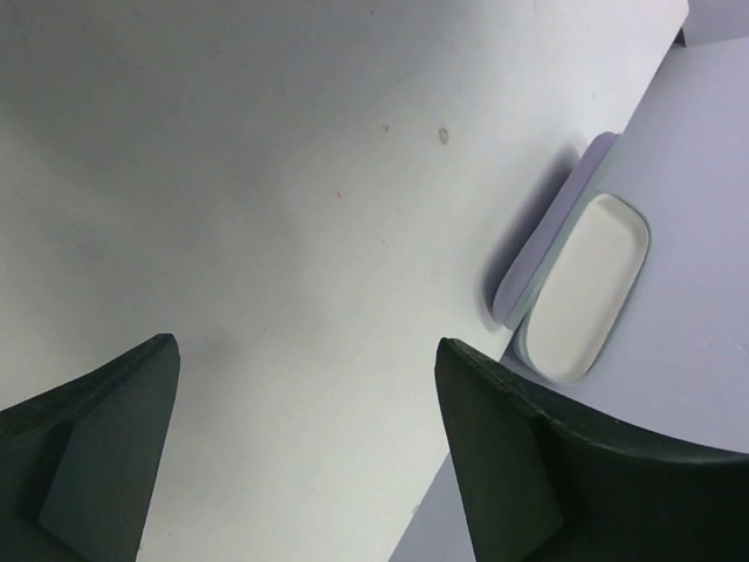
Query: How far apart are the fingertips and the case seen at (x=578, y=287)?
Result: 38 centimeters
